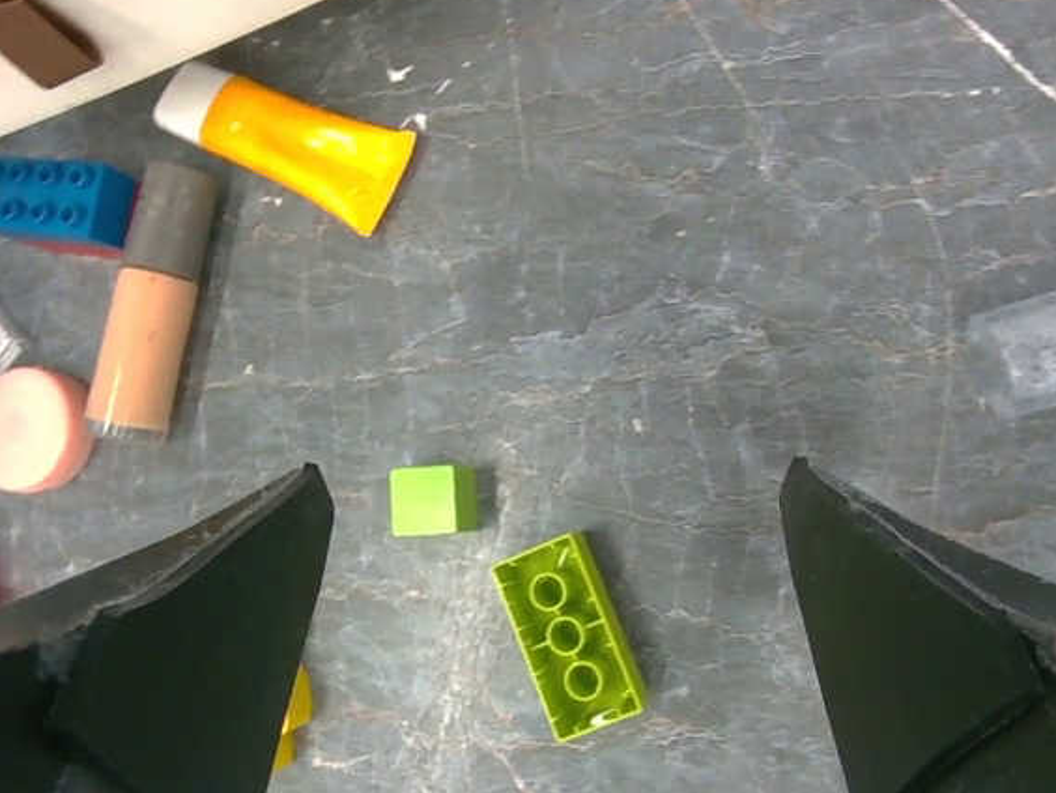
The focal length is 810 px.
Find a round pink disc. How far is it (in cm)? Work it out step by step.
Position in the image: (28, 446)
Endpoints: (30, 367), (30, 492)
Apparent size = 492 - 367 = 125 px
True size ~ 5.5 cm
Depth = focal length * true size / apparent size = 810 * 5.5 / 125 = 35.6 cm
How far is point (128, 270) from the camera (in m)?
0.33
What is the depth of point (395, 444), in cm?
32.4
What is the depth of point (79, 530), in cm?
35.4
